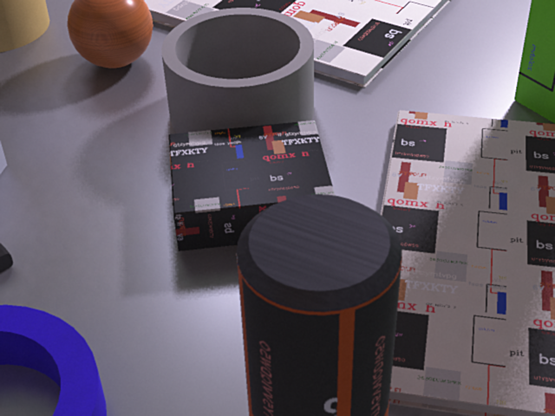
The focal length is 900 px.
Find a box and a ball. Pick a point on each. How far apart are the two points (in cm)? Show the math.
Box: at (240, 178), depth ≈ 48.0 cm
Ball: at (110, 30), depth ≈ 57.9 cm
Difference across the image ≈ 13.2 cm
Depth difference = 57.9 − 48.0 = 9.9 cm
Distance = √(difference across the image² + depth difference²) = √(13.2² + 9.9²) = 16.5 cm
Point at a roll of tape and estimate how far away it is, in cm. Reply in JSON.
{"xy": [238, 56], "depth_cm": 59.3}
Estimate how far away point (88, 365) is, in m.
0.390
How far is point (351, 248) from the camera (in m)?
0.282
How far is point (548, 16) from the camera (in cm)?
52.3
